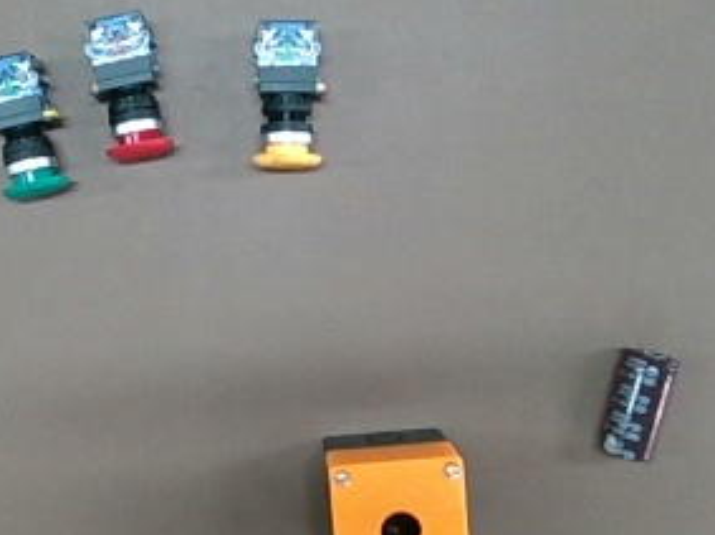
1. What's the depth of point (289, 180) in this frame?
~572 millimetres
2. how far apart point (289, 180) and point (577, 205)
~168 millimetres
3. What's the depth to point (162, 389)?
~577 millimetres
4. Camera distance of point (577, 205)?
~591 millimetres
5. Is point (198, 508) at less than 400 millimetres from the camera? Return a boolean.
false
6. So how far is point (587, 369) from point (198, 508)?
~247 millimetres
